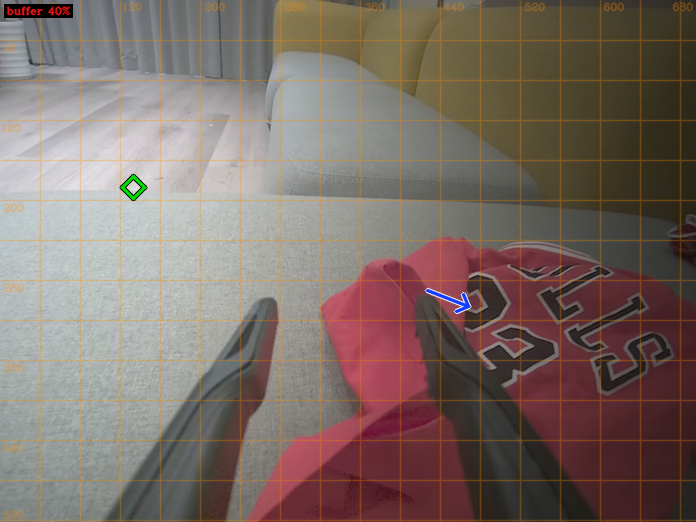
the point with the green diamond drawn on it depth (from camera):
1230 millimetres
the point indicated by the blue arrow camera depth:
252 millimetres
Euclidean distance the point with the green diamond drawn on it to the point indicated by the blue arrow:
1320 millimetres
